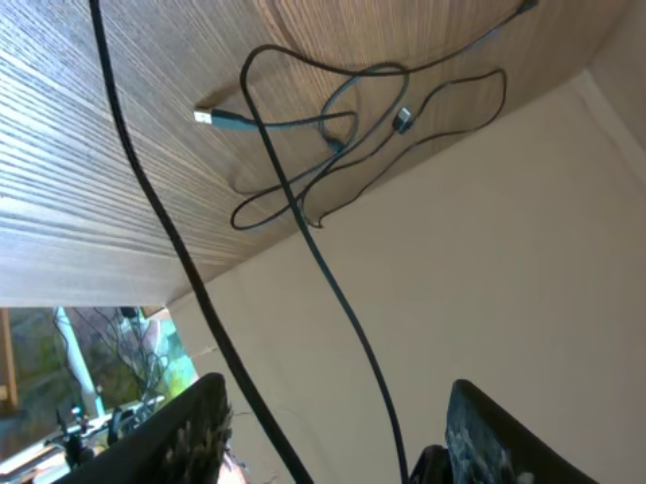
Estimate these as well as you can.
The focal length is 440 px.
The spot at (564, 416) sits 60.5 cm from the camera.
From the viewpoint of this photo, the spot at (366, 188) is 68.4 cm away.
distance from the spot at (564, 416) to the spot at (610, 440) is roughly 6.6 cm
The distance between the lens and the spot at (551, 366) is 61.7 cm.
Measured from the camera, the spot at (610, 440) is 58.8 cm away.
